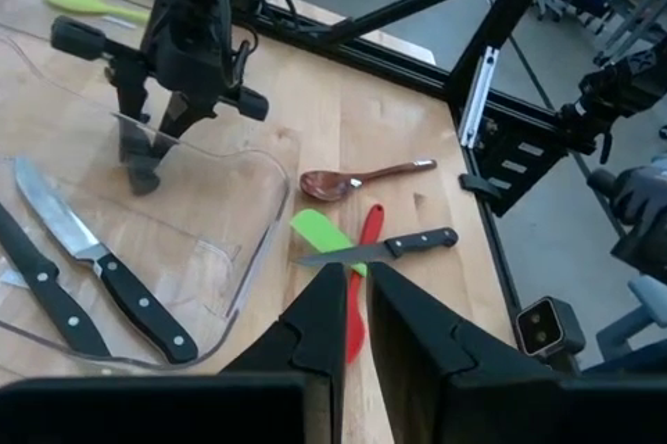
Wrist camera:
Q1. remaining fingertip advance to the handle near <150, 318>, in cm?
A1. 14.8cm.

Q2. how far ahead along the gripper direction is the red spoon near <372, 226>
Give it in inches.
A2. 11.9in.

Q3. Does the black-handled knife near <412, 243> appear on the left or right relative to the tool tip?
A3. Right.

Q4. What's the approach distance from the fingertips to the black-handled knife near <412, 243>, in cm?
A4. 28.6cm.

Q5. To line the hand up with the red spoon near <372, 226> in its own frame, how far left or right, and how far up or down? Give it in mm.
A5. Right 49mm, down 118mm.

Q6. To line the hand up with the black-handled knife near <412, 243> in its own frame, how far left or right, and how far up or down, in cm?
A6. Right 8.5cm, down 12.8cm.

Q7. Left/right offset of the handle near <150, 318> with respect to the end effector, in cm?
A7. Left 11.3cm.

